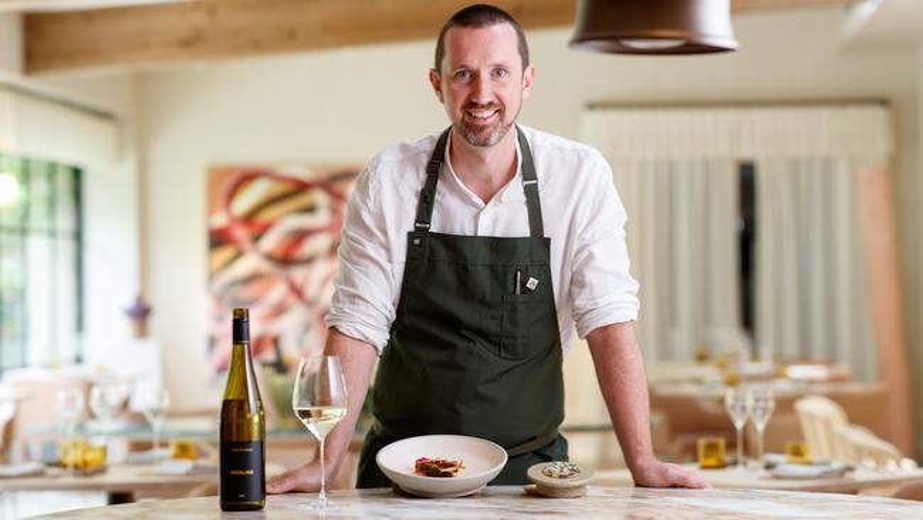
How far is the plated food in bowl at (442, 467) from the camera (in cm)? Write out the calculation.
Endpoints: (414, 465), (464, 468)
Actual size ≈ 8.2 cm
Apparent size = √((464 - 414)² + (468 - 465)²) = 50 px
Focal length ≈ 1400 px
Distance = focal length × actual size / apparent size = 1400 × 8.2 / 50 = 229.6 cm
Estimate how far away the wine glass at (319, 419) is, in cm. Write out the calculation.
Endpoints: (319, 355), (319, 505)
Actual size ≈ 23.0 cm
Apparent size = 505 - 355 = 150 px
Distance = focal length × actual size / apparent size = 1400 × 23.0 / 150 = 214.7 cm
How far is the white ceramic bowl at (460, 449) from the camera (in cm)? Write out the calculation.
Endpoints: (376, 463), (506, 463)
Actual size ≈ 21.9 cm
Apparent size = 506 - 376 = 130 px
Distance = focal length × actual size / apparent size = 1400 × 21.9 / 130 = 235.8 cm
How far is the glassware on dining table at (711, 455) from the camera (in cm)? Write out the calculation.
Endpoints: (710, 437), (710, 469)
Actual size ≈ 10.4 cm
Apparent size = 469 - 437 = 32 px
Distance = focal length × actual size / apparent size = 1400 × 10.4 / 32 = 455.0 cm
